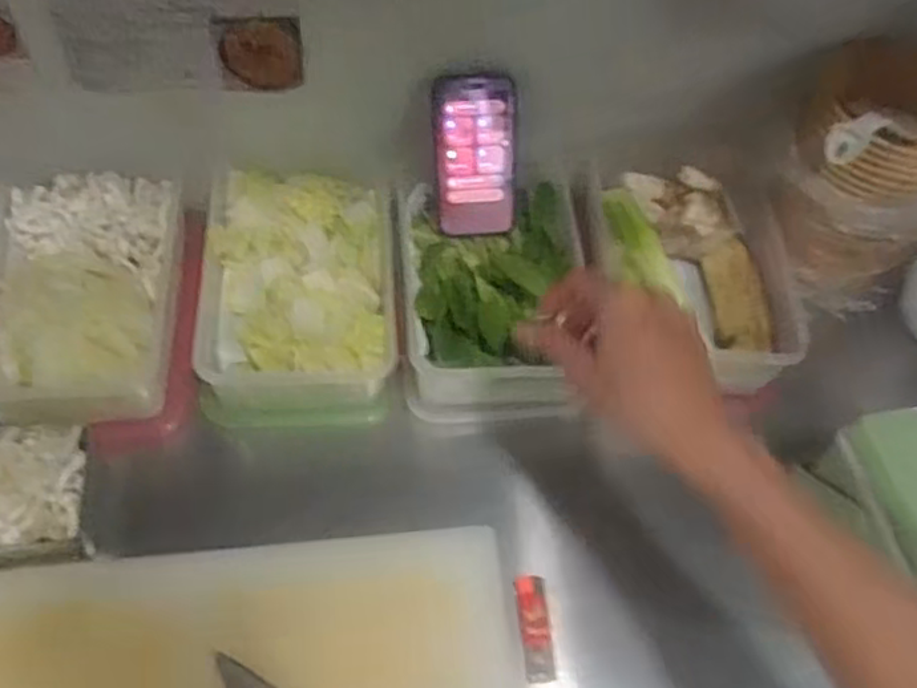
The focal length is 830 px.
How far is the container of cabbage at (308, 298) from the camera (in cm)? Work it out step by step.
Edges: (296, 173), (296, 426)
Physical size across the view ≈ 23.2 cm
Size in the image = 426 − 173 = 253 px
Depth = focal length × physical size / size in the image = 830 × 23.2 / 253 = 76.1 cm
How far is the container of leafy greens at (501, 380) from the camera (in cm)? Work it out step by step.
Edges: (426, 184), (427, 421)
Physical size across the view ≈ 21.8 cm
Size in the image = √((427 − 426)² + (421 − 184)²) = 237 px
Depth = focal length × physical size / size in the image = 830 × 21.8 / 237 = 76.3 cm
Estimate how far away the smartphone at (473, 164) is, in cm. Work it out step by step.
Edges: (471, 72), (471, 236)
Physical size across the view ≈ 15.4 cm
Size in the image = 236 − 72 = 164 px
Depth = focal length × physical size / size in the image = 830 × 15.4 / 164 = 77.9 cm
